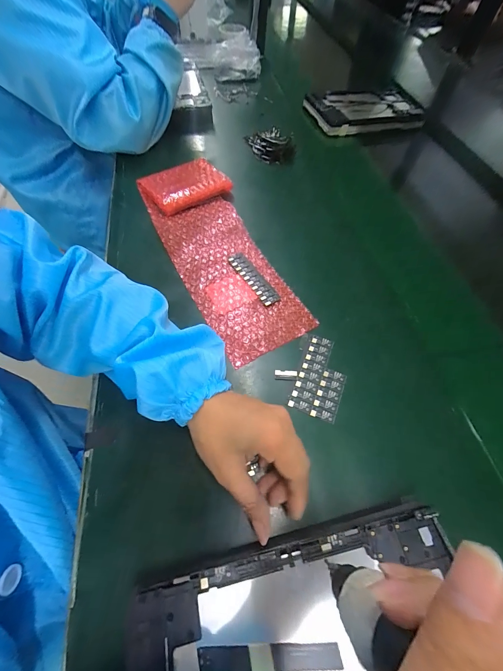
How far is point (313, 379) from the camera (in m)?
0.305
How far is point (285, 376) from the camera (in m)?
0.305
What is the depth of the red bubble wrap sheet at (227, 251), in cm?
40.0
